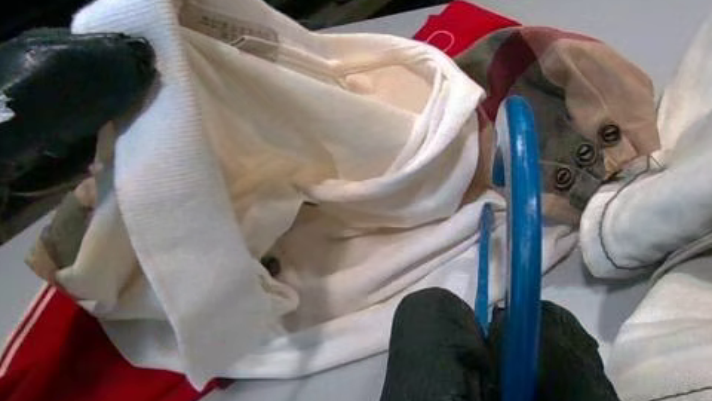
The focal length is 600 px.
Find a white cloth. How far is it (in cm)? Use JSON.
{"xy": [318, 152], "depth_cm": 26.2}
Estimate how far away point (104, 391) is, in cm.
31.6
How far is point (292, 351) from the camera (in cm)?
30.4
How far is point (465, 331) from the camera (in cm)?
7.5
